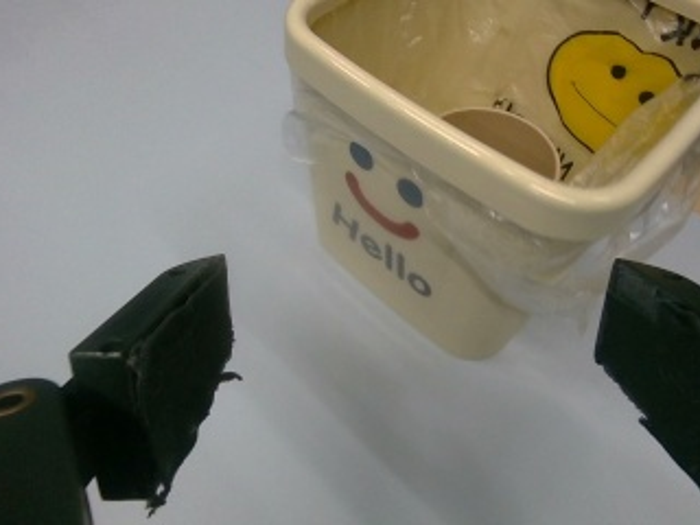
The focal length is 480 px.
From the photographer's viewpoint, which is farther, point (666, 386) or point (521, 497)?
point (521, 497)

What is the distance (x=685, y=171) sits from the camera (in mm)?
176

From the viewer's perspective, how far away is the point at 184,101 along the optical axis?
1.245ft

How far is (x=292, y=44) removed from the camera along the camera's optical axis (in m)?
0.186

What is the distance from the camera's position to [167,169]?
0.338m

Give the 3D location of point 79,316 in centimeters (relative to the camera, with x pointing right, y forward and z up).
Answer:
(-15.3, 27.4, -3.1)

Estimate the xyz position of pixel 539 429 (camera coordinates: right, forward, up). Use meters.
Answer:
(0.099, 0.244, -0.088)

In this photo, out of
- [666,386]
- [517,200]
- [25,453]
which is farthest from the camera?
[517,200]

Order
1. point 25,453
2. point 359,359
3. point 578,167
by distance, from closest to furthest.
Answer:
point 25,453 < point 359,359 < point 578,167

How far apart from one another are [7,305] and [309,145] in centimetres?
20.0

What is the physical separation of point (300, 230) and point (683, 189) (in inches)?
8.22

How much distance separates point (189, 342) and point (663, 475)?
0.259 meters

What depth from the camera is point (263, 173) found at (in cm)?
33.8

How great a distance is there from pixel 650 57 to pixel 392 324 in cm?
19.1

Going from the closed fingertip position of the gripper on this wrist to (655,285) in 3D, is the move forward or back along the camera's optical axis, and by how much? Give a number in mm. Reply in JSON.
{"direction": "back", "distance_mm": 35}

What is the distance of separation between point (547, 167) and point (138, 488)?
22.2 centimetres

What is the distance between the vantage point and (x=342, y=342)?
0.269 meters

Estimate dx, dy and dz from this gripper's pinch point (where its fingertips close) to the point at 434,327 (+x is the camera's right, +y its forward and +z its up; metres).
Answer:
(0.033, 0.142, -0.026)

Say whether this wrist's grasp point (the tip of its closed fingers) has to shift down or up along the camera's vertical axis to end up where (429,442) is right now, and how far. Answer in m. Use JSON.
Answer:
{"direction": "down", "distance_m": 0.083}

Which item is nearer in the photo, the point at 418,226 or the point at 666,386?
the point at 666,386

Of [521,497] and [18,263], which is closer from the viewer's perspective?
[521,497]

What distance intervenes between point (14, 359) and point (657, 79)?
14.37 inches

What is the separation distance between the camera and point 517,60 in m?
0.286

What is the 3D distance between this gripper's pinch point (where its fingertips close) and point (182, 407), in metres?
0.055

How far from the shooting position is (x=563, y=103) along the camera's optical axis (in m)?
0.279

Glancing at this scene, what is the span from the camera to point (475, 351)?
0.252 m

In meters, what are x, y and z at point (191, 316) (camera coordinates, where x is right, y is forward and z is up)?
(-0.026, 0.079, -0.009)
